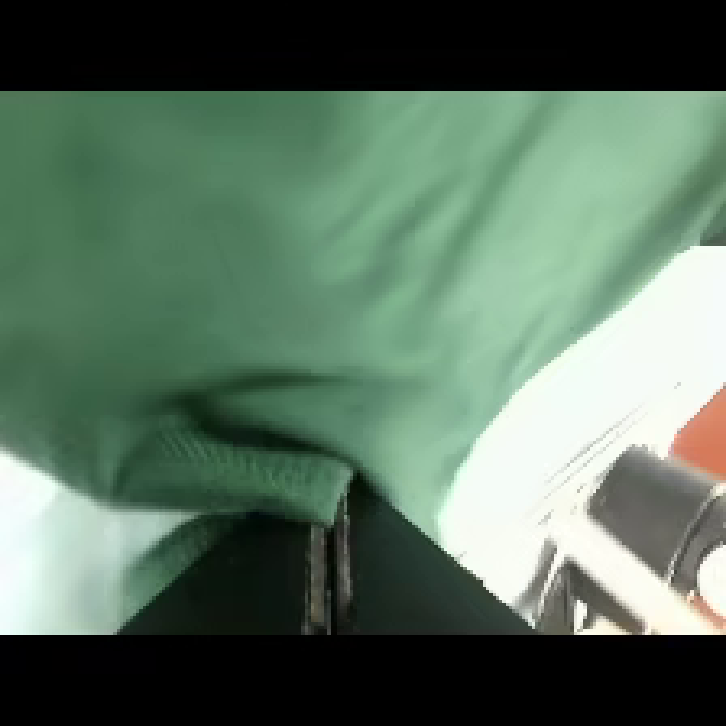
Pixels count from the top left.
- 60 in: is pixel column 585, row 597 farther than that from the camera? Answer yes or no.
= no
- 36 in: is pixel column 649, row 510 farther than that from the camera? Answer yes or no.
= no
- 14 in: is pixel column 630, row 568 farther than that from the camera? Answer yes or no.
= yes
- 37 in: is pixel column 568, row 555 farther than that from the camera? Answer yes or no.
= no
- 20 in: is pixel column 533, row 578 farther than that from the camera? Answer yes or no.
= yes
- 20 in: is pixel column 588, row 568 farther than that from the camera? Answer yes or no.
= yes
